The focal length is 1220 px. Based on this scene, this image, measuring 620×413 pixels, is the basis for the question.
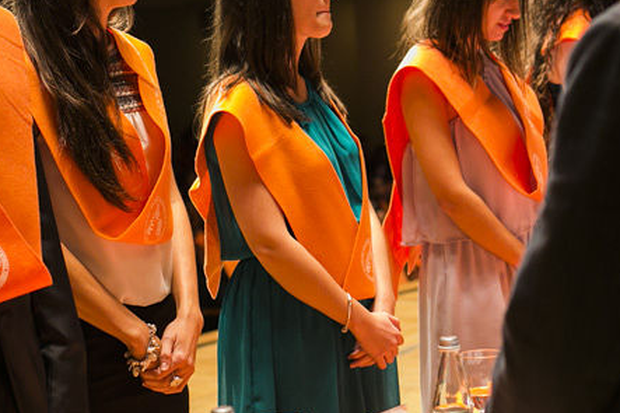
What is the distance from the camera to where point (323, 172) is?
97.9 inches

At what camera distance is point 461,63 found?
269 centimetres

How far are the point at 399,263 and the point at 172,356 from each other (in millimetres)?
806

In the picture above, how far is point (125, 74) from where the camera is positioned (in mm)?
2372

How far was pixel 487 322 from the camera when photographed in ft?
8.75

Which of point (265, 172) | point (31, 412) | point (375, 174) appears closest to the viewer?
point (31, 412)

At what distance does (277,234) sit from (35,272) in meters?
0.81

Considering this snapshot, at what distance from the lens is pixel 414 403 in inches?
208

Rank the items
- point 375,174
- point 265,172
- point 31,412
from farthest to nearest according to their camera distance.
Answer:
1. point 375,174
2. point 265,172
3. point 31,412

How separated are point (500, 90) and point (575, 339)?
175 centimetres

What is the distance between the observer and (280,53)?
8.32 feet

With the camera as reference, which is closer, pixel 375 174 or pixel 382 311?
pixel 382 311

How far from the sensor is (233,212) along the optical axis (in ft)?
8.23

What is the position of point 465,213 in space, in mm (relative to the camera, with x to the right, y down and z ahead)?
(333, 15, 2615)

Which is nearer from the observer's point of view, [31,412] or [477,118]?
[31,412]

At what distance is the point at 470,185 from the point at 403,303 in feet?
17.1

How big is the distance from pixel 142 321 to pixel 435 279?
30.2 inches

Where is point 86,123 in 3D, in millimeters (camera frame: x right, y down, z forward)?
(-403, -149, 2194)

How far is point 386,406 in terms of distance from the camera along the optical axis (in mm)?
2693

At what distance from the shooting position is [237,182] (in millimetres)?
2461

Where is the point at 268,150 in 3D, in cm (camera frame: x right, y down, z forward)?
(-8, -11, 243)

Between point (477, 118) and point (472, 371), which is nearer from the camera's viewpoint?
point (472, 371)

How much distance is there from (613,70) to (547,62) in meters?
1.85
